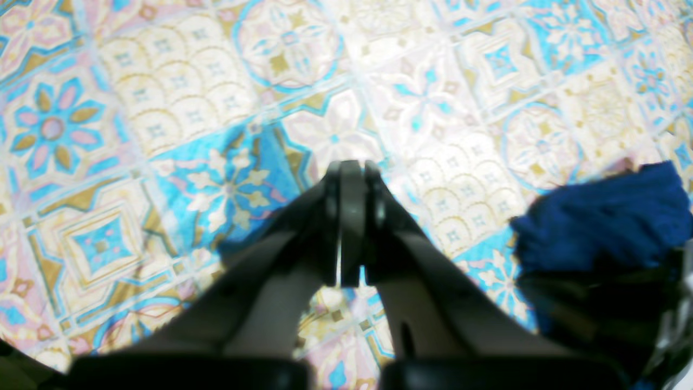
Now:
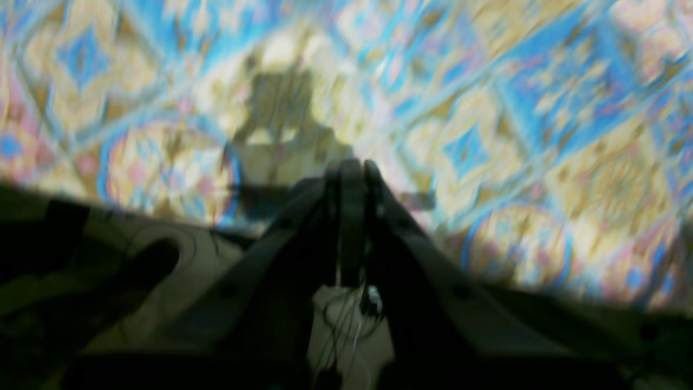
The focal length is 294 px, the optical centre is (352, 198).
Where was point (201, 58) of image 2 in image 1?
[209, 255]
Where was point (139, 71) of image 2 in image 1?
[151, 263]
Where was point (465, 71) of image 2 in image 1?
hidden
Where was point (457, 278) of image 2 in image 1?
on the gripper
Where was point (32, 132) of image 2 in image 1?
[37, 309]
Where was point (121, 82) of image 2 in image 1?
[132, 272]
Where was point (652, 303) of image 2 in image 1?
out of view
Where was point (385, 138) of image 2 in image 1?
[359, 329]
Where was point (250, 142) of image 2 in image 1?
hidden
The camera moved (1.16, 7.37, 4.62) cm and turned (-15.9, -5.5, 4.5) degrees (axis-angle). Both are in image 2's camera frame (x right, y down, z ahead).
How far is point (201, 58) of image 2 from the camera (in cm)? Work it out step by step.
Same point in image 1: (209, 255)
Lens distortion: small
Corrected for the turn = (209, 255) rotated by (15.9, 5.5, -4.5) degrees = (246, 181)
Disparity in y = 181 − 58 = 123 px
Pixels from centre = 181 − 198 = -17 px
Depth = (focal length × move down − pixels from centre × move ahead) / disparity = (294 × 7.37 − (-17) × 4.62) / 123 = (2166.78 − (-78.54)) / 123 = 2245.32 / 123 = 18.3 cm
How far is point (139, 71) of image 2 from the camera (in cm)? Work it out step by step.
Same point in image 1: (151, 263)
Lens distortion: small
Corrected for the turn = (151, 263) rotated by (15.9, 5.5, -4.5) degrees = (197, 192)
Disparity in y = 192 − 71 = 121 px
Pixels from centre = 192 − 198 = -6 px
Depth = (focal length × move down − pixels from centre × move ahead) / disparity = (294 × 7.37 − (-6) × 4.62) / 121 = (2166.78 − (-27.72)) / 121 = 2194.5 / 121 = 18.1 cm
